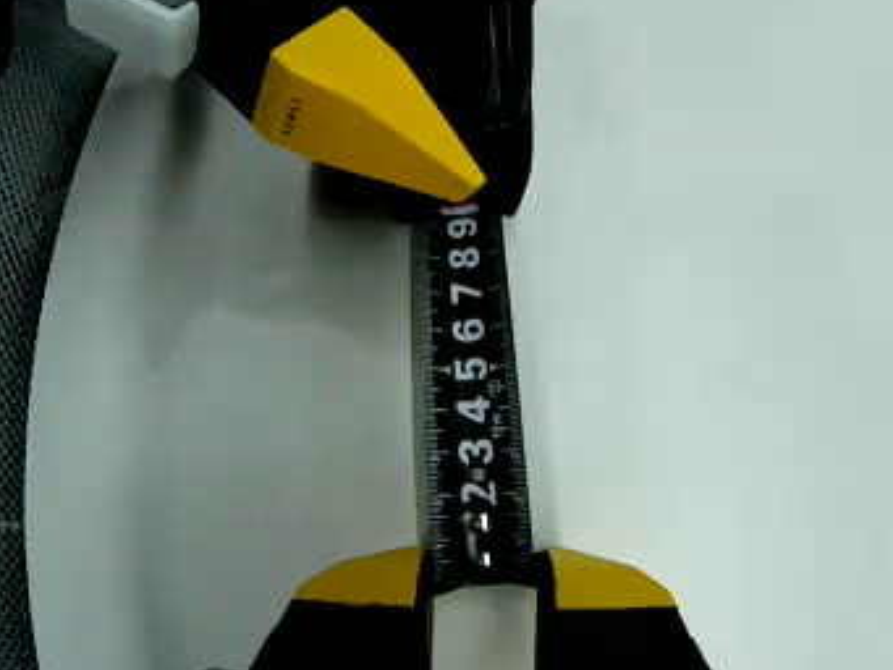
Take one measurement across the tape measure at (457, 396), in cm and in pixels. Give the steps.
True size ≈ 2.2 cm
Endpoints: (418, 400), (517, 392)
Apparent size = √((517 - 418)² + (400 - 392)²) = 99 px
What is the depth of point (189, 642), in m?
0.117
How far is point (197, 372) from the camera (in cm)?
14.9
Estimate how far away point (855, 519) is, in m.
0.121
